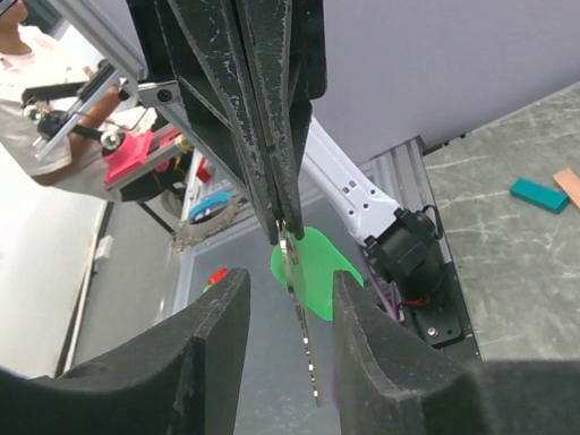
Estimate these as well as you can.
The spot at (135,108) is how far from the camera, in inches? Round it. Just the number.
59
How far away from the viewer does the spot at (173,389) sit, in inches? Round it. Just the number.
3
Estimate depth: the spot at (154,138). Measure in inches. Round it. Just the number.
58
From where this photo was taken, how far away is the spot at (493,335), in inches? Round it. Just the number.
23
